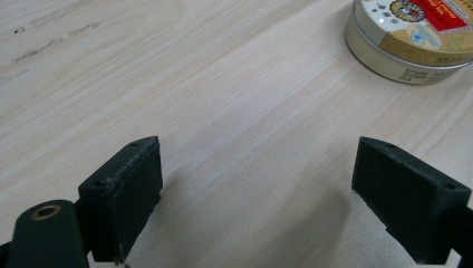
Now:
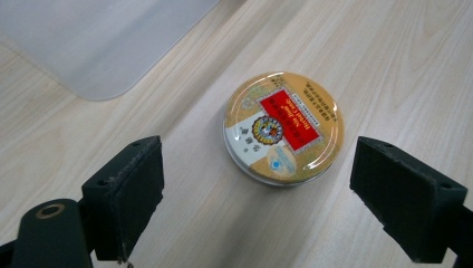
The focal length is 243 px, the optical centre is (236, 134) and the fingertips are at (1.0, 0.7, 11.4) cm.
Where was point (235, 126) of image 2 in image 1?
[372, 2]
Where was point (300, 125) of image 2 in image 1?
[445, 14]
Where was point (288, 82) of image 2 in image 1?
out of view
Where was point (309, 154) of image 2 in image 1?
[456, 37]
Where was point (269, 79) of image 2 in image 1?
out of view
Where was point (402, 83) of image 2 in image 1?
out of view
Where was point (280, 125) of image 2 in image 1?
[421, 10]
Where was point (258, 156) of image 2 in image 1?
[396, 27]
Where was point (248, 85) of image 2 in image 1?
out of view
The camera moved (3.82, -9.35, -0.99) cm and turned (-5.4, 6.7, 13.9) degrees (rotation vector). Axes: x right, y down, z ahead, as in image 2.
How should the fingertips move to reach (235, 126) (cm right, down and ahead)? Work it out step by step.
Match in image 1: (372, 2)
Lens distortion: small
With the camera's turn undone = (372, 2) rotated by (5.4, -6.7, -13.9) degrees = (306, -48)
Disparity in y = -48 − 126 = -174 px
Pixels from centre = -48 − 134 = -182 px
Depth = (focal length × move down − pixels from centre × move ahead) / disparity = (243 × (-9.35) − (-182) × (-0.99)) / (-174) = (-2272.05 − 180.18) / (-174) = -2452.23 / (-174) = 14.1 cm
Right of the camera = (x − centre x) × depth / focal length = (235 − 236) × 14.1 / 243 = -0.1 cm
Down from the camera = (y − centre y) × depth / focal length = (126 − 134) × 14.1 / 243 = -0.5 cm
Offset = (right, down, depth) − fingertips = (-0.1, -0.5, 14.1) − (1.0, 0.7, 11.4) = (-1.1, -1.2, 2.7) cm
Between the fingers? no
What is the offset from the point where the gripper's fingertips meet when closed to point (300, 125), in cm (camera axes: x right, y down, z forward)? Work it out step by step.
Match in image 1: (445, 14)
Lens distortion: small
With the camera's turn undone = (445, 14) rotated by (5.4, -6.7, -13.9) degrees = (375, -48)
Disparity in y = -48 − 125 = -173 px
Pixels from centre = -48 − 134 = -182 px
Depth = (focal length × move down − pixels from centre × move ahead) / disparity = (243 × (-9.35) − (-182) × (-0.99)) / (-173) = (-2272.05 − 180.18) / (-173) = -2452.23 / (-173) = 14.2 cm
Right of the camera = (x − centre x) × depth / focal length = (300 − 236) × 14.2 / 243 = 3.7 cm
Down from the camera = (y − centre y) × depth / focal length = (125 − 134) × 14.2 / 243 = -0.5 cm
Offset = (right, down, depth) − fingertips = (3.7, -0.5, 14.2) − (1.0, 0.7, 11.4) = (2.7, -1.2, 2.8) cm
Between the fingers? no
